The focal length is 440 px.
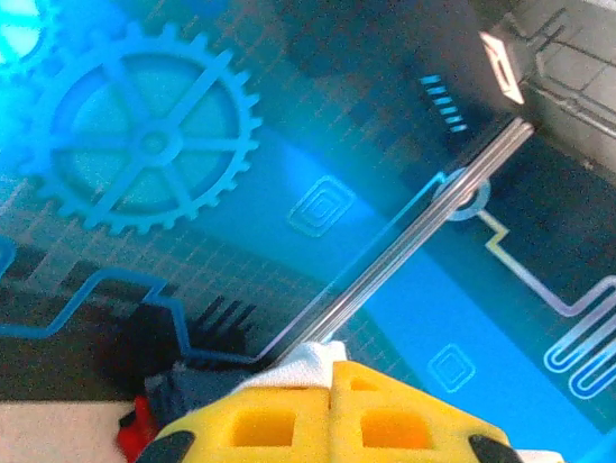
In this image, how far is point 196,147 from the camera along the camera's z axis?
1.903 ft

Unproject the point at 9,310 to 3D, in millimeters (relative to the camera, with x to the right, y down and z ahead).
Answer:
(-399, 106, 595)

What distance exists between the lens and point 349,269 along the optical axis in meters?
0.961

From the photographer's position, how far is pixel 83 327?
68.2 cm

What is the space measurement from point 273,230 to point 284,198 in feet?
0.226

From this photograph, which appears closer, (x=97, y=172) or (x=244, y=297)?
(x=97, y=172)

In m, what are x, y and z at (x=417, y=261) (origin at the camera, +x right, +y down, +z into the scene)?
(0.242, 0.065, 0.956)

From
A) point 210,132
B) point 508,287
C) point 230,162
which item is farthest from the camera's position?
point 508,287

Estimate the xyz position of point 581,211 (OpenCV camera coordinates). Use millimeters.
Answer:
(509, -36, 787)

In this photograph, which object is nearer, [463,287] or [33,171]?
[33,171]

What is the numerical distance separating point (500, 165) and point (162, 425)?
823mm

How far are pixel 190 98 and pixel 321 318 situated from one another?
25.08 inches

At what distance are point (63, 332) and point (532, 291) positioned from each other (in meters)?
0.800

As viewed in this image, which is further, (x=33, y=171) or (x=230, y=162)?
(x=230, y=162)

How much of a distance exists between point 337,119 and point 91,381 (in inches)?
24.07

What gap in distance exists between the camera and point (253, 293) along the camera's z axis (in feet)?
2.783

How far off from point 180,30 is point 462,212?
67.7cm

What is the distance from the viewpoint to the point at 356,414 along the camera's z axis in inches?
2.73

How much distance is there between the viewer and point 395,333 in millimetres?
939

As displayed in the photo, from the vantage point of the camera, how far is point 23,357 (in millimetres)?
658

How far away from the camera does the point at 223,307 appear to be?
83.0cm

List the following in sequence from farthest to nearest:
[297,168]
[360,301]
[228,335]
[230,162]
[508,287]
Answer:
[360,301] → [228,335] → [508,287] → [297,168] → [230,162]

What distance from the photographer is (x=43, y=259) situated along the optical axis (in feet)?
1.873
